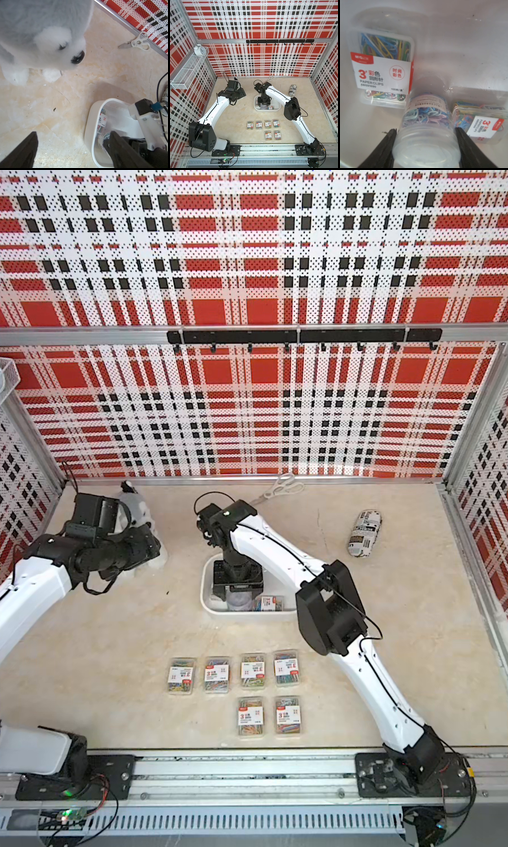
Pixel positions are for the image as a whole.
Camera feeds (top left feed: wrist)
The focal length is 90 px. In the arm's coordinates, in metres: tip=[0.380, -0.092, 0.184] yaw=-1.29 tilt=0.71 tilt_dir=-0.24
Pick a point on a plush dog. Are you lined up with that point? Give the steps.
Plush dog: at (38, 29)
Spot straight below the gripper: (48, 111)
Gap right in the image ≈ -0.037 m
Gap up in the image ≈ 0.082 m
Image right, in the arm's axes = (cos(yaw), sin(yaw)) = (cos(-1.29), sin(-1.29)) = (0.277, -0.961)
Image up, in the arm's axes = (-sin(yaw), cos(yaw)) = (0.961, 0.277)
Move = gap right × image right + gap up × image up = -0.037 × (0.277, -0.961) + 0.082 × (0.961, 0.277) = (0.069, 0.058) m
Target = tip + move = (0.380, -0.092) + (0.069, 0.058) = (0.449, -0.034) m
Length of the move = √(0.069² + 0.058²) = 0.090 m
Lined up (within 0.02 m)? 0.090 ≥ 0.02, so no
